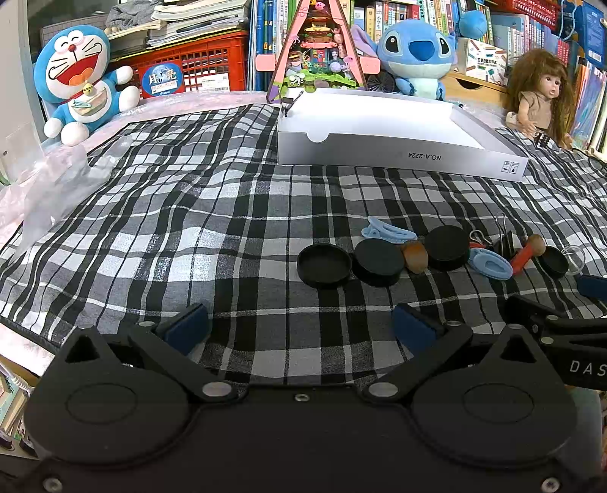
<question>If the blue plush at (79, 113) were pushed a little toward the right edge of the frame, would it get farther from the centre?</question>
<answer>no</answer>
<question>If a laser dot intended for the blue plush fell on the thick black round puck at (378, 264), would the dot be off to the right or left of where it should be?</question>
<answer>right</answer>
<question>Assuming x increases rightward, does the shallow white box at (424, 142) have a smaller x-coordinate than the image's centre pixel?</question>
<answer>no</answer>
